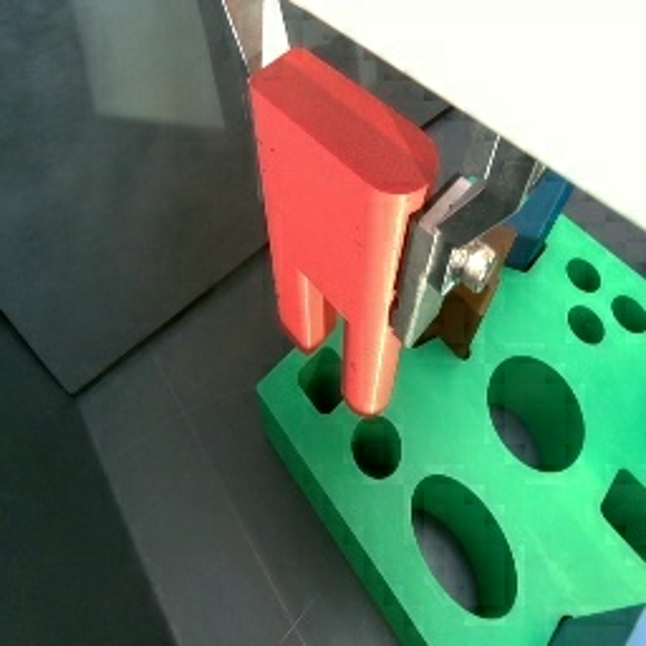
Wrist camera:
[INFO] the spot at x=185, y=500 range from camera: 24.3 centimetres
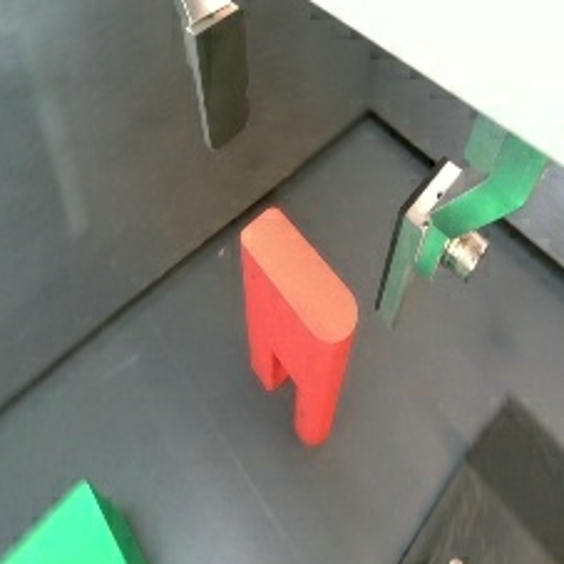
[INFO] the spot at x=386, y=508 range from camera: 22.6 centimetres
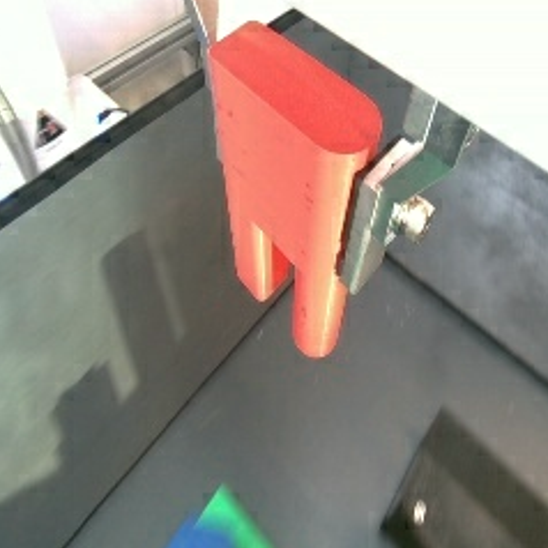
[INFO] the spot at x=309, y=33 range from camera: 49.6 centimetres
